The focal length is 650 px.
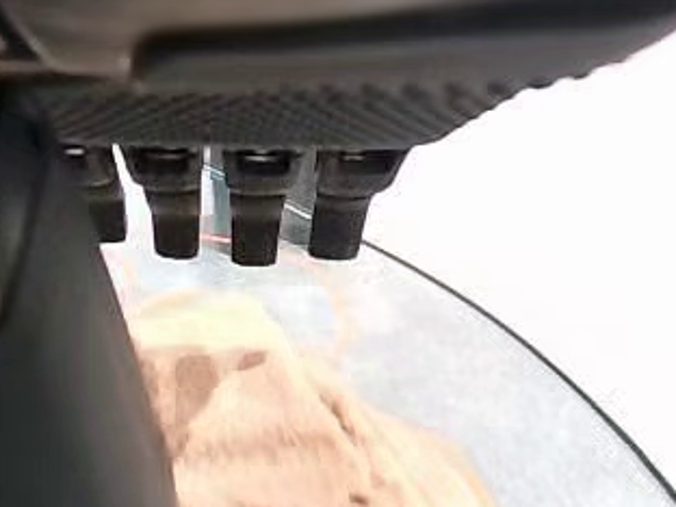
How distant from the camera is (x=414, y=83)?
7.1cm

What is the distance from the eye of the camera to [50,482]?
7.0 centimetres

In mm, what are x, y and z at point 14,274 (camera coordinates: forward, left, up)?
(61, 32, -2)

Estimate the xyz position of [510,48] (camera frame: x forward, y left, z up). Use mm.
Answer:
(65, -15, 18)

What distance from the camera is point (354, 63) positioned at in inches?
2.55

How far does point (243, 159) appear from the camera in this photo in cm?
11.0

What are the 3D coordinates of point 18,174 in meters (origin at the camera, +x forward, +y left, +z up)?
(0.061, 0.032, 0.008)

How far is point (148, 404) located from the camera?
8.8 centimetres

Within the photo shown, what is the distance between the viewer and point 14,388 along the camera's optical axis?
0.064 metres

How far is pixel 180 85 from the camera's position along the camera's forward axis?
6.6 cm

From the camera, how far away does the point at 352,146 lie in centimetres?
9.2

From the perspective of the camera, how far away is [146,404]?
3.41 inches
